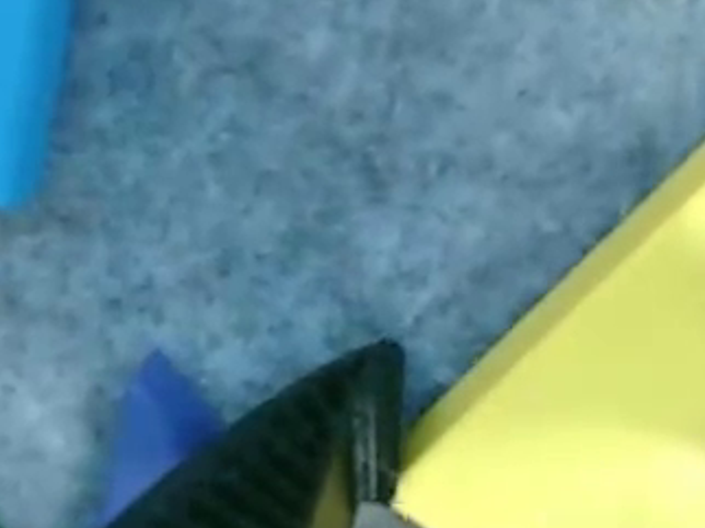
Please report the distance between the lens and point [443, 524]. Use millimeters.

Close to 116 millimeters.

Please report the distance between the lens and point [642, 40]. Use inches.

Approximately 3.8 inches.

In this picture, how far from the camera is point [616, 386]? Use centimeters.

Close to 10.7 centimeters.

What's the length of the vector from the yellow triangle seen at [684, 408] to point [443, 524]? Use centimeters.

The distance is about 3.1 centimeters.

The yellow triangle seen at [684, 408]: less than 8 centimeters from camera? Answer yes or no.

no

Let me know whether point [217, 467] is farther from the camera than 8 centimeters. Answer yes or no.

yes

